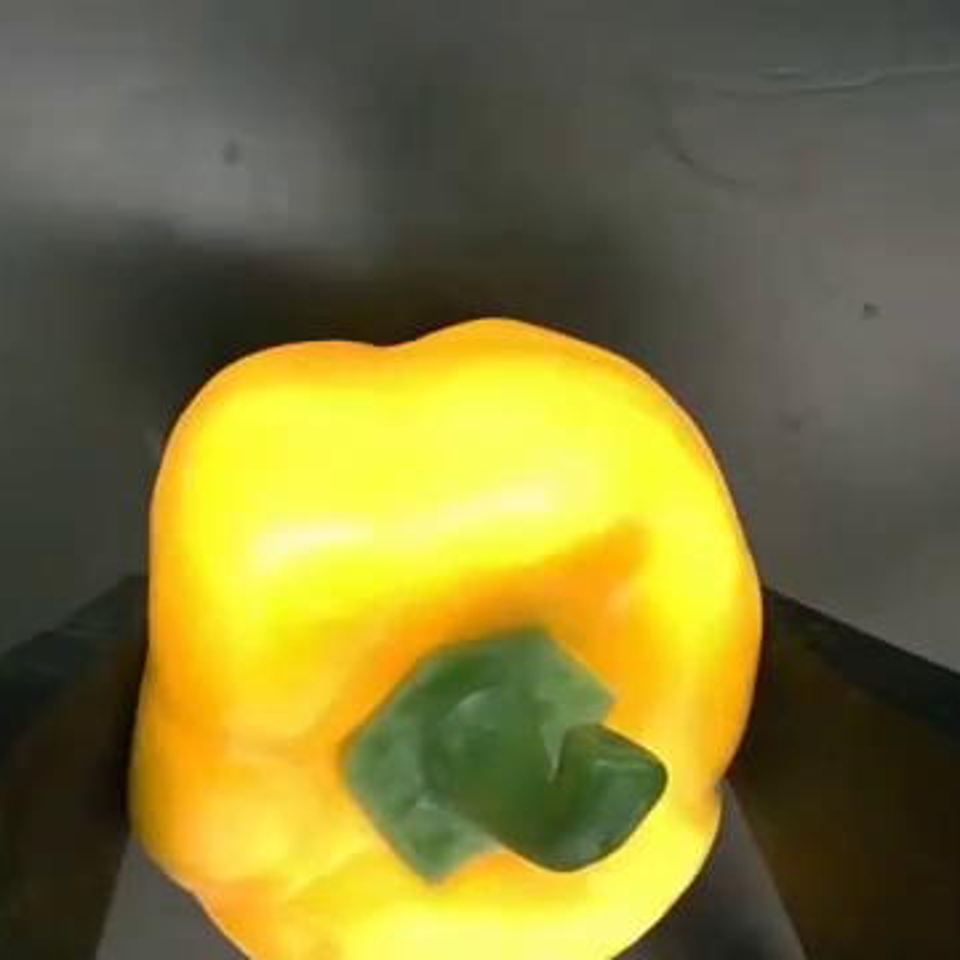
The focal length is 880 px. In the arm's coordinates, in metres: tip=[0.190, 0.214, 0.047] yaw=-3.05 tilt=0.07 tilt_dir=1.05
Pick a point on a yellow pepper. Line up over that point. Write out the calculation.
Yellow pepper: pixel (438, 628)
Where the gripper would land: (455, 626)
Offset right in the image ≈ -0.004 m
Offset up in the image ≈ 0.013 m
Image right, in the arm's axes = (cos(yaw), sin(yaw)) = (cos(-3.05), sin(-3.05)) = (-0.996, -0.091)
Image up, in the arm's axes = (-sin(yaw), cos(yaw)) = (0.091, -0.996)
Move = offset right × image right + offset up × image up = -0.004 × (-0.996, -0.091) + 0.013 × (0.091, -0.996) = (0.005, -0.013) m
Target = tip + move = (0.190, 0.214) + (0.005, -0.013) = (0.195, 0.201) m
Distance to move = √(0.005² + (-0.013)²) = 0.014 m
Already lined up (within 0.02 m)? 0.014 < 0.02, so yes
